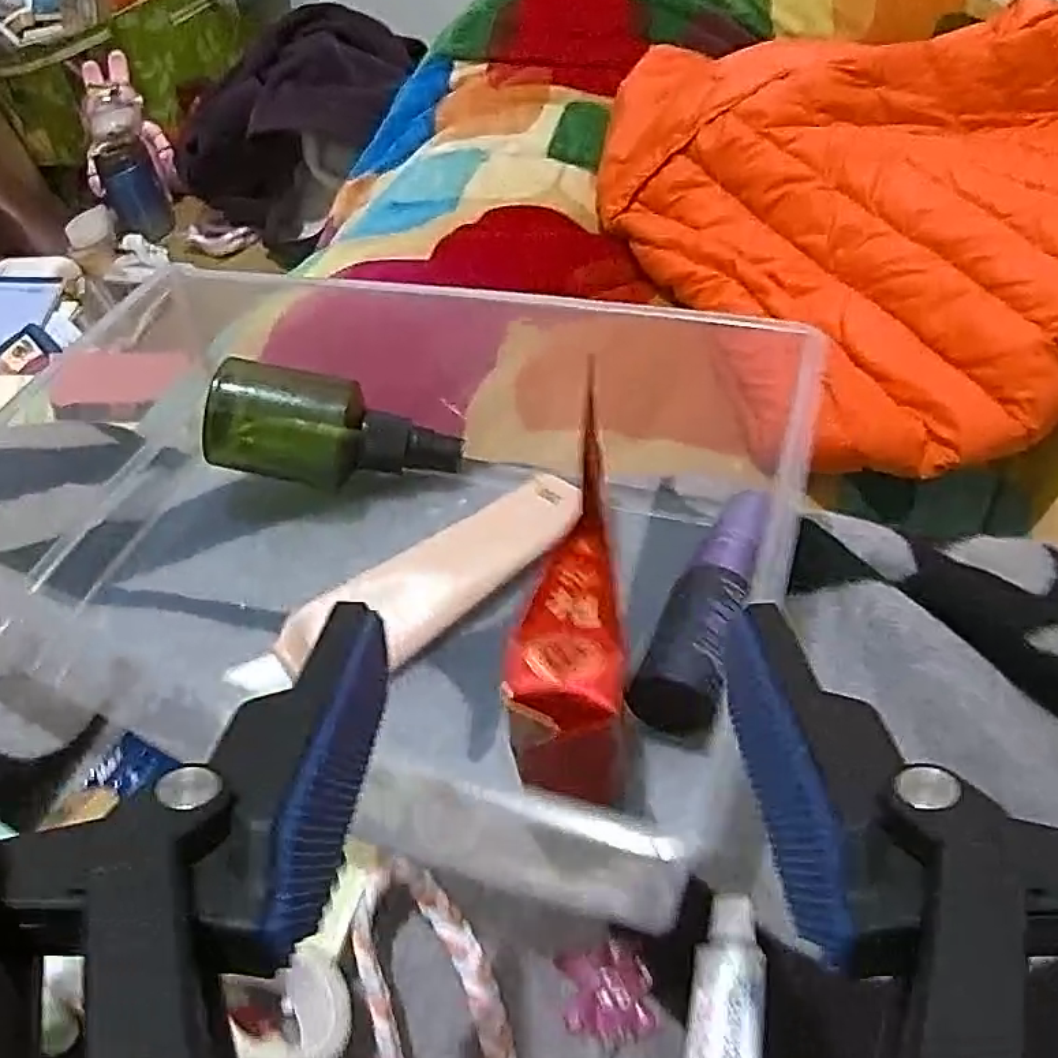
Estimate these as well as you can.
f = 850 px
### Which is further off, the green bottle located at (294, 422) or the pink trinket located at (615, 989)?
the green bottle

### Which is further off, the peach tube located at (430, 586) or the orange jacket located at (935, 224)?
the orange jacket

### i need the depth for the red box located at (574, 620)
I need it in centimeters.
19.1 cm

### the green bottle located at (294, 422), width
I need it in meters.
0.042 m

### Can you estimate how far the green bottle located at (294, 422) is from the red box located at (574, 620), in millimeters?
147 mm

